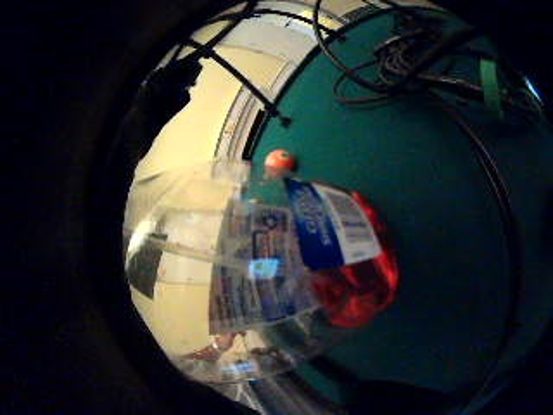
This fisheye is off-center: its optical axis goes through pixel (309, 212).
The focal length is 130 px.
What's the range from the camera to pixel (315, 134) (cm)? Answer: 22.6 cm.
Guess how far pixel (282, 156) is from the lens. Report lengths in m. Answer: 0.235 m.
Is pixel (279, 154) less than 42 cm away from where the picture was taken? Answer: Yes.
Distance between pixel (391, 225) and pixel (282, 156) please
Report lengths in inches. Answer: 8.5 in.
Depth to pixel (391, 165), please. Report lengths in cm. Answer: 10.6 cm.
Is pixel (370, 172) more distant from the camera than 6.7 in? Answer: No.
